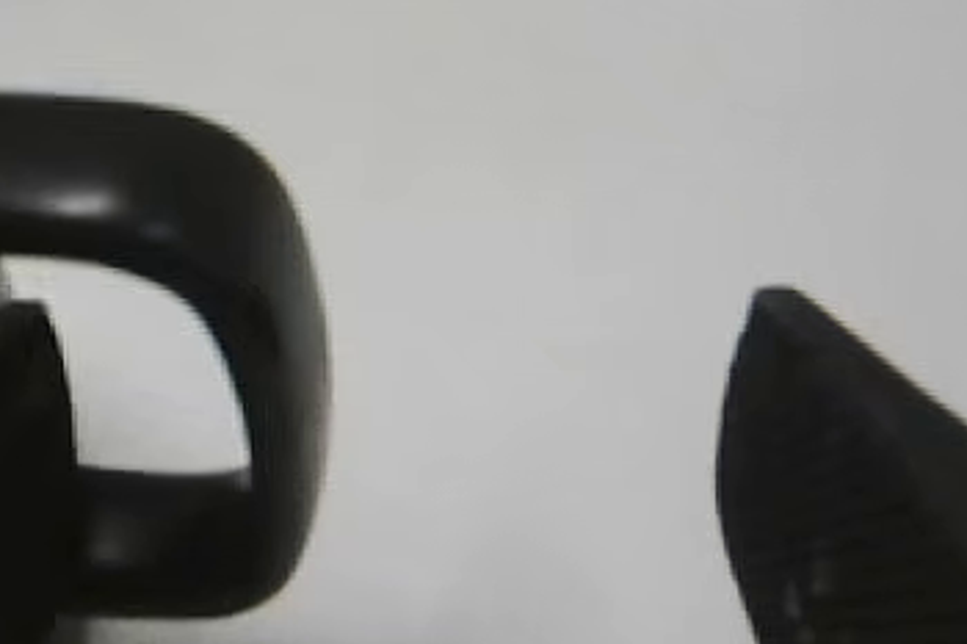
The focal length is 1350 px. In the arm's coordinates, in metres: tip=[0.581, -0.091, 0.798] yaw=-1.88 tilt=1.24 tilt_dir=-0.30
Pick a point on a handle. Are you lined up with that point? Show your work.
Handle: pixel (219, 269)
Spot straight below the gripper: (401, 605)
Offset right in the image ≈ -0.012 m
Offset up in the image ≈ -0.009 m (measured in the arm's xy plane; from this camera angle, the point appears above the landing spot)
Image right, in the arm's axes = (cos(yaw), sin(yaw)) = (cos(-1.88), sin(-1.88)) = (-0.304, -0.953)
Image up, in the arm's axes = (-sin(yaw), cos(yaw)) = (0.953, -0.304)
Move = offset right * image right + offset up * image up = -0.012 * (-0.304, -0.953) + (-0.009) * (0.953, -0.304) = (-0.005, 0.014) m
Target = tip + move = (0.581, -0.091) + (-0.005, 0.014) = (0.576, -0.077) m
Length of the move = sqrt((-0.005)^2 + 0.014^2) = 0.015 m
Lined up (within 0.02 m)? 0.015 < 0.02, so yes
